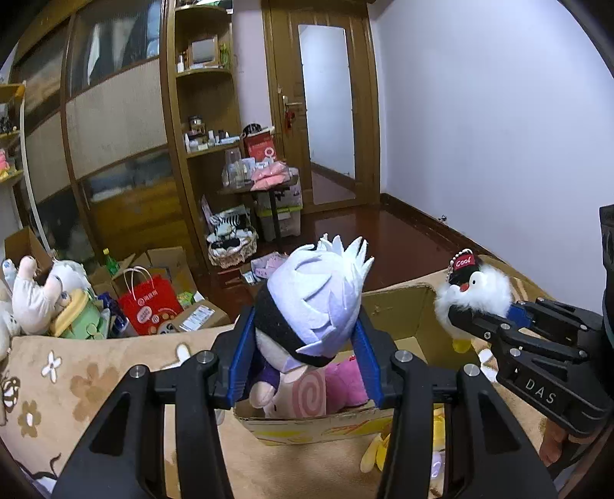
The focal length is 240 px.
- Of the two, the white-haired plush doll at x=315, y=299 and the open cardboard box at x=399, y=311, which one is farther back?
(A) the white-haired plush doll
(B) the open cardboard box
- B
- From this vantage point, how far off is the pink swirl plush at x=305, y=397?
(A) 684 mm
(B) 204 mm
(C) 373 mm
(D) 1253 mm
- B
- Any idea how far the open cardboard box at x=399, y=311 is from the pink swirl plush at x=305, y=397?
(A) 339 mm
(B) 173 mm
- B
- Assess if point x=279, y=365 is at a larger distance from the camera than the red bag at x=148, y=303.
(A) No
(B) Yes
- A
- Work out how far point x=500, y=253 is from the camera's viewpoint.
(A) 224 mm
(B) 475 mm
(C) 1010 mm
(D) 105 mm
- C
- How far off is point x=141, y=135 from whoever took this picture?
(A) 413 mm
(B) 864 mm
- B
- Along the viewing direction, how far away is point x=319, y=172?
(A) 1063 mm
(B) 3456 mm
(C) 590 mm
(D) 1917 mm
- D
